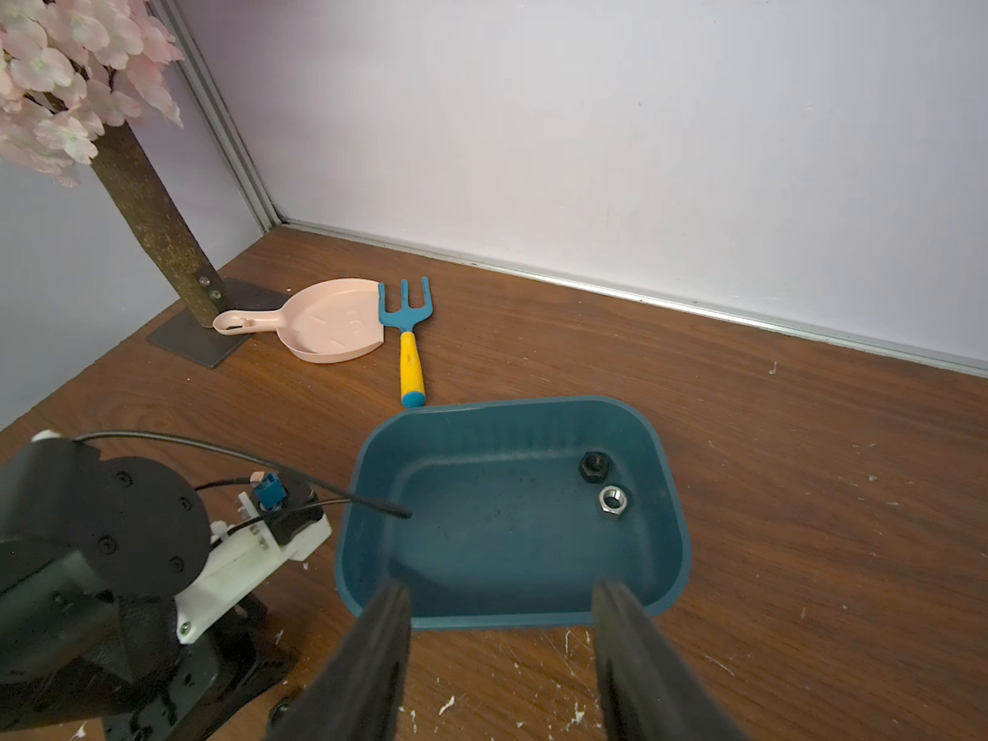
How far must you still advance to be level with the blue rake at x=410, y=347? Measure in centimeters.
40.5 cm
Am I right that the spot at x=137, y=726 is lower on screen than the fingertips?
yes
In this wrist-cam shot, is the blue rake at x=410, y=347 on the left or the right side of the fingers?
left
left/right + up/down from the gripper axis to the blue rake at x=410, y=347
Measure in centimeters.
left: 9.8 cm / down: 11.2 cm
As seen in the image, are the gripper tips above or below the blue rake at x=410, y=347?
below
